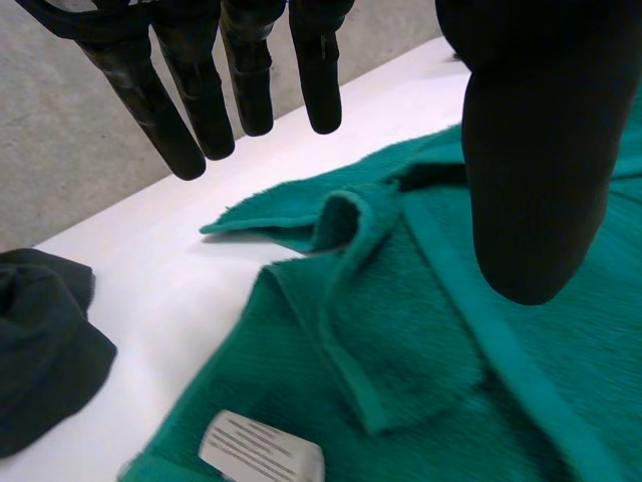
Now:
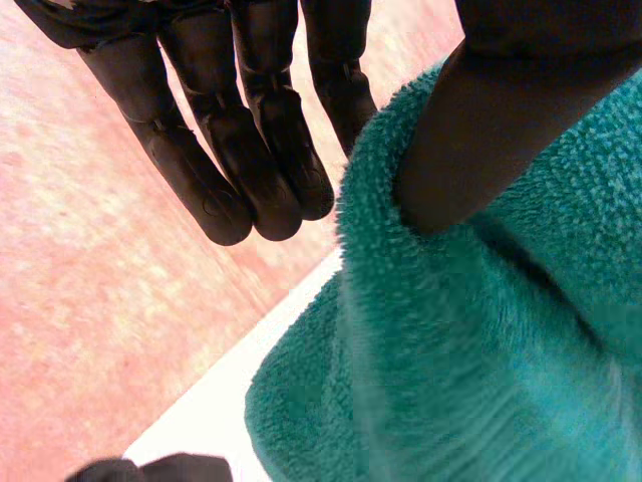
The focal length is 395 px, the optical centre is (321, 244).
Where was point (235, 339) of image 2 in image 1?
[138, 182]
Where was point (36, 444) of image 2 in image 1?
out of view
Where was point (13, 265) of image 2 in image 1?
out of view
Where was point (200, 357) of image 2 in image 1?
[93, 191]
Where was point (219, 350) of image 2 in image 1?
[117, 189]
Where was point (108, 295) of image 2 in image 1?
out of view
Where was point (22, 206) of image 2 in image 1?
out of view
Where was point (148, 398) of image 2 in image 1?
[22, 219]
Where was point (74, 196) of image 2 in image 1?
out of view
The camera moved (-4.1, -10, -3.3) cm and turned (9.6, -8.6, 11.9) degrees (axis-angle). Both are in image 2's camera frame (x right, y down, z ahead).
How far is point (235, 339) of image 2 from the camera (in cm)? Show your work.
Match in image 1: (138, 182)
Lens distortion: small
Corrected for the turn = (138, 182) rotated by (-9.6, 8.6, -11.9) degrees = (205, 281)
Disparity in y = 281 - 339 = -58 px
Pixels from centre = 281 - 244 = 37 px
Depth = (focal length * move down - pixels from centre * move ahead) / disparity = (395 * (-10) - 37 * (-3.3)) / (-58) = (-3950 - (-122.1)) / (-58) = -3827.9 / (-58) = 66.0 cm
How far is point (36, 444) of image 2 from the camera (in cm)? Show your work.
Match in image 1: out of view, so can't triangulate
Depth by eye ≈ 51.3 cm
